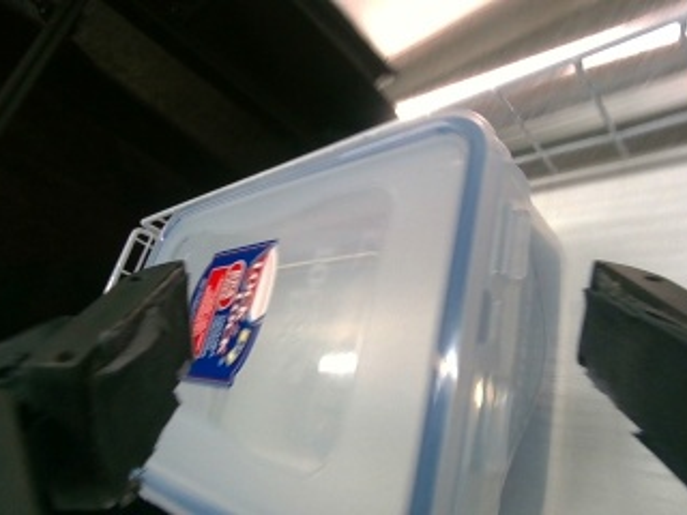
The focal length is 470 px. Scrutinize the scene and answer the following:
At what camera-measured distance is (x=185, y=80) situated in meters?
1.307

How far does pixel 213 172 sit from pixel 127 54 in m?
0.370

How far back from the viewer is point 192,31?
120.1 cm

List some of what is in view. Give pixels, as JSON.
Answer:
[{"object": "box", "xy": [353, 322]}]

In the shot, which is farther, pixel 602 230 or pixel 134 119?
pixel 134 119

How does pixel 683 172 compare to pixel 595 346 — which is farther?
pixel 683 172

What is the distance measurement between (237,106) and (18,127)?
1.908 feet

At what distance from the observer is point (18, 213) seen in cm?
102.2

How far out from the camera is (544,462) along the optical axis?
1.022 ft

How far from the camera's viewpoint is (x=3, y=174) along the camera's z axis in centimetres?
100.7

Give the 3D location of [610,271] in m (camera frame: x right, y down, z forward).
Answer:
(0.051, 0.003, 0.088)

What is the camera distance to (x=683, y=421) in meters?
0.071

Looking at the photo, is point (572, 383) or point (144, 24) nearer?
point (572, 383)

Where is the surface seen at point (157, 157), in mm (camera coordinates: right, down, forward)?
(-505, -272, 1268)

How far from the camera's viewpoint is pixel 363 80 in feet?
4.160

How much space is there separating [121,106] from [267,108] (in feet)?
1.360

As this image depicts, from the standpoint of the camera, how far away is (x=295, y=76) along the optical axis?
1306 mm

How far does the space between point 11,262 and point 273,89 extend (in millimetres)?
803
